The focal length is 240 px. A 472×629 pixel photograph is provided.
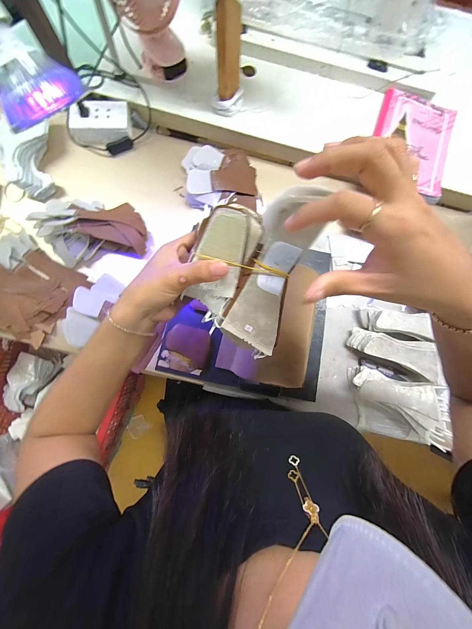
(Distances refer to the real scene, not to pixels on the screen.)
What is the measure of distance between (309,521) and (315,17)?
0.897m

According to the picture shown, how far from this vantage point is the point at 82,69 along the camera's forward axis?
0.542m

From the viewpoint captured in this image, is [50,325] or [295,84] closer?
[50,325]

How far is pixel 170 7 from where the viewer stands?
504mm

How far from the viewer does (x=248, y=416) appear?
27.6cm

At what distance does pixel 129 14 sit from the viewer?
471mm

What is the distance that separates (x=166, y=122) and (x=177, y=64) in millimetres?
126

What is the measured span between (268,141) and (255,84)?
143 millimetres

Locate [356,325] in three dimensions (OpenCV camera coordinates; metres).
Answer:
(0.250, 0.022, 0.498)

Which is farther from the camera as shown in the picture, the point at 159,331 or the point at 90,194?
the point at 90,194

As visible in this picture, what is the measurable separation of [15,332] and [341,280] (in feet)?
1.847

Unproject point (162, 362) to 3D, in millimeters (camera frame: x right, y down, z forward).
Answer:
(-139, 91, 454)

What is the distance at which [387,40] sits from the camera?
0.567 metres

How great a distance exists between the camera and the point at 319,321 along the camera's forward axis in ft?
1.563

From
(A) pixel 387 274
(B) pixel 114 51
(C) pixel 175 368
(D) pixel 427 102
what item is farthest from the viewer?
(D) pixel 427 102

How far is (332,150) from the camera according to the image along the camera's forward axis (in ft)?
0.507

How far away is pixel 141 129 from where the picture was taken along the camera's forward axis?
56.0 cm

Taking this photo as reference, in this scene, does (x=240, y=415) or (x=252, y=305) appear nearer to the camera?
(x=252, y=305)

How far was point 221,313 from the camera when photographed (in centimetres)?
24.1

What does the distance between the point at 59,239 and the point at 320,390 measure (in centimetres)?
59.8

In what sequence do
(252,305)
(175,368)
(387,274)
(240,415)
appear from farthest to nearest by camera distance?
(175,368) > (240,415) > (252,305) > (387,274)

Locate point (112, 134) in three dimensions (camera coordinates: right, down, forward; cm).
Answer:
(-27.2, -39.8, 52.9)

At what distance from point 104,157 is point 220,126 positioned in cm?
27.6
